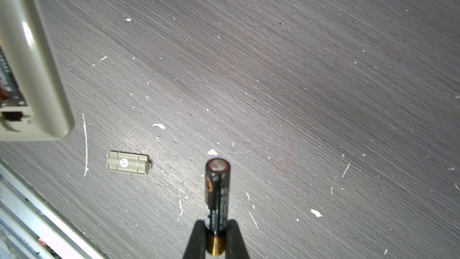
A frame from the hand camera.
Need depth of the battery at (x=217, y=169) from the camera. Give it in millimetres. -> 76 millimetres
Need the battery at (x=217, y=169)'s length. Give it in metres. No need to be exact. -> 0.04 metres
